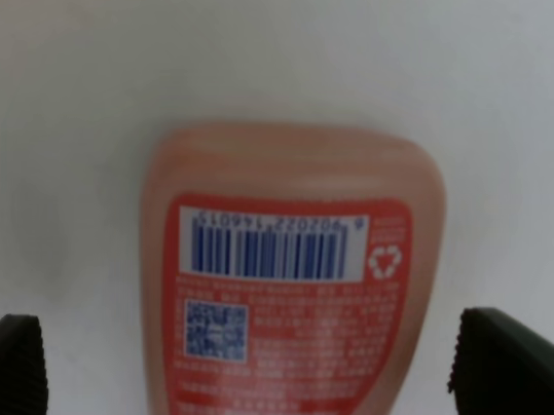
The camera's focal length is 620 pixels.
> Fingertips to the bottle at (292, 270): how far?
About 0.028m straight-line.
